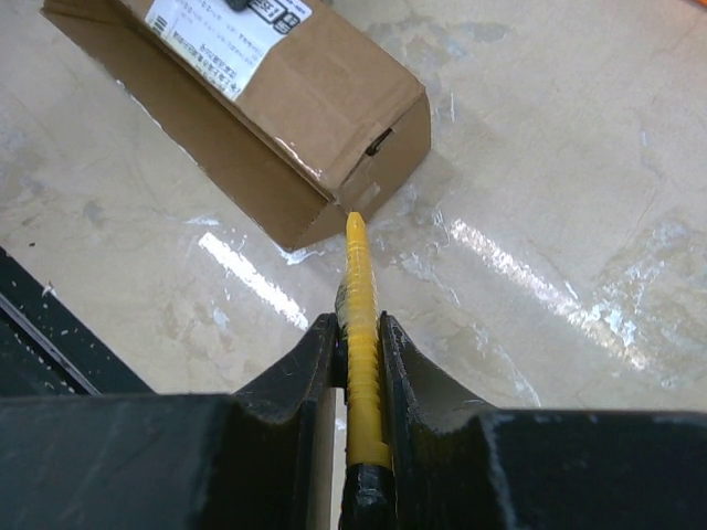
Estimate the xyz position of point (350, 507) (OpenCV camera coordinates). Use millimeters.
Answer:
(-2, 44, 81)

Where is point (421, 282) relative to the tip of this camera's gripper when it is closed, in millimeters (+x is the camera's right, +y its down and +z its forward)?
(39, -11, 126)

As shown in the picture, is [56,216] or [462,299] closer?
[462,299]

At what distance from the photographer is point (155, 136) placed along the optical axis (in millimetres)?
318

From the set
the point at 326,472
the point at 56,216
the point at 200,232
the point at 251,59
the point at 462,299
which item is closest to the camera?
the point at 326,472

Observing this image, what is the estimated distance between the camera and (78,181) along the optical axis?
0.328 metres

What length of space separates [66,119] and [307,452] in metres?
0.380

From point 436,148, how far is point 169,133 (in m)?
0.158

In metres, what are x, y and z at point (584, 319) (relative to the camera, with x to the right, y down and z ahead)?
(0.132, 0.028, 0.256)

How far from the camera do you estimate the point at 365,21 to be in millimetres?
291

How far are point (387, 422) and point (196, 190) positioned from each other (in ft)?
0.889

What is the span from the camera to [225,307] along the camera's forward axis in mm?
300

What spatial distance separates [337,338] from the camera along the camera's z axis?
0.416 feet

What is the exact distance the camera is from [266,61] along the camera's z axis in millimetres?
216

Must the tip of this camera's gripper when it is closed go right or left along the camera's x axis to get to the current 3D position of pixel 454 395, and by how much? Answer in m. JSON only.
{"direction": "right", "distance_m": 0.018}

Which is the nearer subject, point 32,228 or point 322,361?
point 322,361

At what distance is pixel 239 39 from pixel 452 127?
0.136 m

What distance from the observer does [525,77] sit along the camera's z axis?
0.270 metres

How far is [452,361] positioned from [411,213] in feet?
0.317

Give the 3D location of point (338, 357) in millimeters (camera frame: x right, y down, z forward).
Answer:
(-7, 24, 120)

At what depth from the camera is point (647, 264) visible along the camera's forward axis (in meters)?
0.251

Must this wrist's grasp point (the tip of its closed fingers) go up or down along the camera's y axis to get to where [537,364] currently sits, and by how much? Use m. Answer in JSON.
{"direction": "down", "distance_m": 0.038}

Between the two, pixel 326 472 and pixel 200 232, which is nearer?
pixel 326 472

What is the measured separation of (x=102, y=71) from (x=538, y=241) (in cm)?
34.2

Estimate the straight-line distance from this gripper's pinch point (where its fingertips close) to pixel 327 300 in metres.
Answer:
0.139

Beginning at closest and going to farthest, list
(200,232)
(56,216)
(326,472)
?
(326,472) < (200,232) < (56,216)

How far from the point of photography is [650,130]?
0.255m
